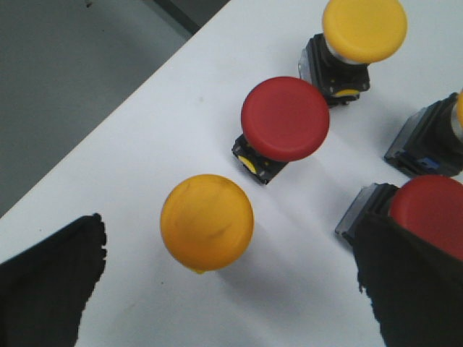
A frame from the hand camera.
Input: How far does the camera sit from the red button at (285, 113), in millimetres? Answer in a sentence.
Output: Measured from the camera, the red button at (285, 113) is 152 mm away.
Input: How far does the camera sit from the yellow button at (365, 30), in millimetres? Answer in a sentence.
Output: Measured from the camera, the yellow button at (365, 30) is 160 mm away.
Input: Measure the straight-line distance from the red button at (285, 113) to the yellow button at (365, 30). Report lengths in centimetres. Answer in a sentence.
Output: The 3D distance between the red button at (285, 113) and the yellow button at (365, 30) comes to 5.3 cm.
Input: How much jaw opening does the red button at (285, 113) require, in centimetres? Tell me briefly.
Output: The red button at (285, 113) has a width of 3.7 cm.
